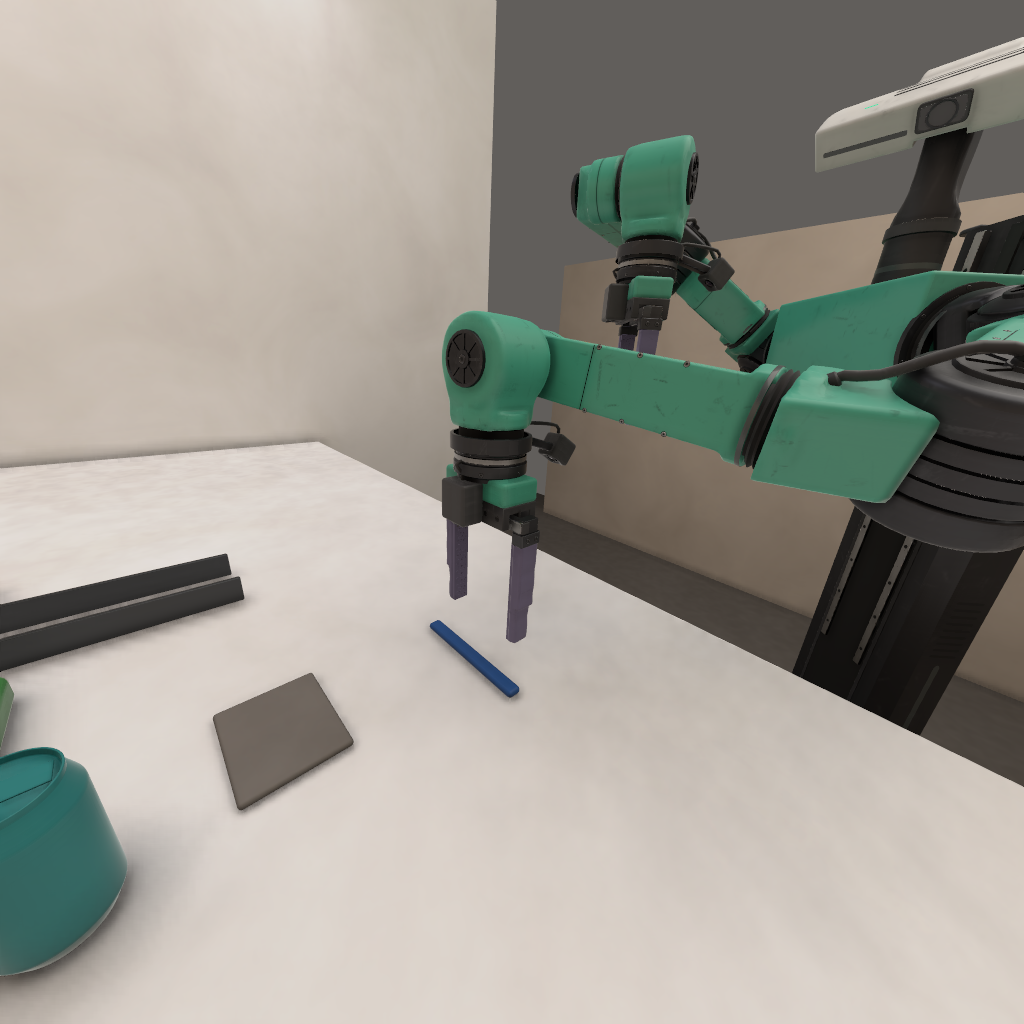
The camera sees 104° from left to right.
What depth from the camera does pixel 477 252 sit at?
160.5 centimetres

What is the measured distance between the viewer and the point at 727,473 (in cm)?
198.7

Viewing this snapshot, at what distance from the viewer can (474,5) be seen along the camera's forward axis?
133.6cm

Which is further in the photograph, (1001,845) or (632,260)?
(632,260)

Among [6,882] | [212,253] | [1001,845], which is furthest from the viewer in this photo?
[212,253]

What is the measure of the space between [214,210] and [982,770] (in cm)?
171.5

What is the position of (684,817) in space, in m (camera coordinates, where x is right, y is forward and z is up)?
(0.123, 0.284, -0.218)

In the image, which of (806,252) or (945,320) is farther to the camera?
(806,252)

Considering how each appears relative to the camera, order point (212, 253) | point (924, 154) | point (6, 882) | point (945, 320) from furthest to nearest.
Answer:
point (212, 253) > point (924, 154) > point (945, 320) > point (6, 882)

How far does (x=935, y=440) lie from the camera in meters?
0.20

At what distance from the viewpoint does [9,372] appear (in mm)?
906

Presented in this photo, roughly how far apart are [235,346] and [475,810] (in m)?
1.37

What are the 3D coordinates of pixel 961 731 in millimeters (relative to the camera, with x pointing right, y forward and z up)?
(1450, 1286, -708)

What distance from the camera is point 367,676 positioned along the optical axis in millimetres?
392

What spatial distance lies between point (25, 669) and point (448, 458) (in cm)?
148.9

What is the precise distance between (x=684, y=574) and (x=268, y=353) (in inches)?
83.22

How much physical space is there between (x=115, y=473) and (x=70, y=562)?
522mm

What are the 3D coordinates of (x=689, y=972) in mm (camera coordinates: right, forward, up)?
(94, 211, -244)

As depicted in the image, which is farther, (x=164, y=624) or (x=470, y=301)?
(x=470, y=301)

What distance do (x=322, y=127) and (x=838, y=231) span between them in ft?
6.01

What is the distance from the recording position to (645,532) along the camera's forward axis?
2392 millimetres

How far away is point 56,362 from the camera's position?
3.110 ft

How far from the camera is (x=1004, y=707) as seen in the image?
1.39 metres
